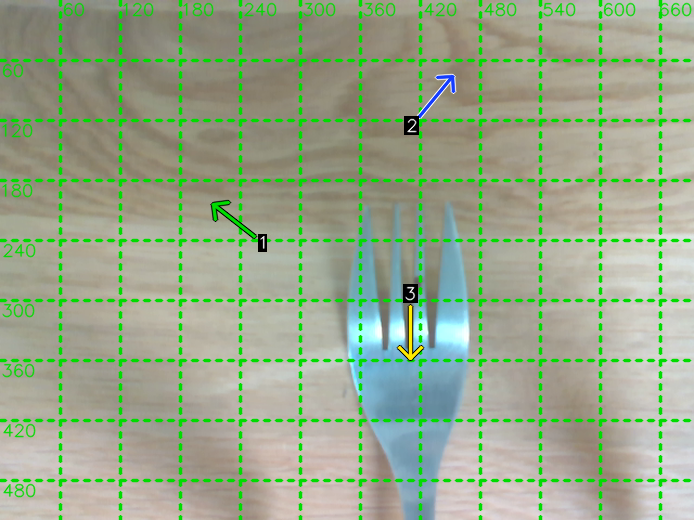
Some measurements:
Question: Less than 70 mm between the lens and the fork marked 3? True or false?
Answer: false

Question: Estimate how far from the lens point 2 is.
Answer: 169 mm

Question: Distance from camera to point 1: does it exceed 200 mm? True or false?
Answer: false

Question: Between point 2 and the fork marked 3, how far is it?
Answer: 73 mm

